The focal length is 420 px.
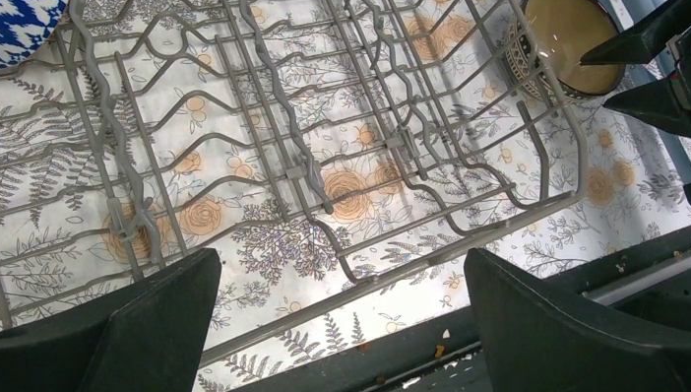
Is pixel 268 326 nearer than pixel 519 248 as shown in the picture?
Yes

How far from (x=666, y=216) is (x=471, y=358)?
277mm

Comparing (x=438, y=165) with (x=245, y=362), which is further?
(x=438, y=165)

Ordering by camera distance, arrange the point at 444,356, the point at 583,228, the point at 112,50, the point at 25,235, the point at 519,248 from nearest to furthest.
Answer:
the point at 25,235, the point at 112,50, the point at 444,356, the point at 519,248, the point at 583,228

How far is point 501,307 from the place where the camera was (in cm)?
11.5

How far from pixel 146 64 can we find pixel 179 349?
251mm

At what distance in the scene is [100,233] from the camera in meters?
0.27

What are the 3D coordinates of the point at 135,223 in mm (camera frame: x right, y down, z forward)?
(-132, 17, 266)

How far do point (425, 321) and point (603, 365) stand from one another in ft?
0.86

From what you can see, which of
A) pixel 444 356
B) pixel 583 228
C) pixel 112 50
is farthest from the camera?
pixel 583 228

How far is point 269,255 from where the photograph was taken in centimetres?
29.6

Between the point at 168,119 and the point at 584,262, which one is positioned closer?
the point at 168,119

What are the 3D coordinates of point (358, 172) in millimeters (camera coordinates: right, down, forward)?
(11, -18, 332)

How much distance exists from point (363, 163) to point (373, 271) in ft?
0.28

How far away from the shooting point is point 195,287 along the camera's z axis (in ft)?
0.41

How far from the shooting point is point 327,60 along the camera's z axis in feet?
1.14

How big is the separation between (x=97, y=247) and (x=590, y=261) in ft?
1.31

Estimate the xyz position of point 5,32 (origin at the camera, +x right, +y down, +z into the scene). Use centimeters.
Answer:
(-18.1, -8.7, 22.6)

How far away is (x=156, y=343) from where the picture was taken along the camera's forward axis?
99mm

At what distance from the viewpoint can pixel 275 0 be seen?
0.35 m

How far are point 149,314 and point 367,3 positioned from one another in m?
0.34

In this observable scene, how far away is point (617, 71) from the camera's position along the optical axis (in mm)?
369

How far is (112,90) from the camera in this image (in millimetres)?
290
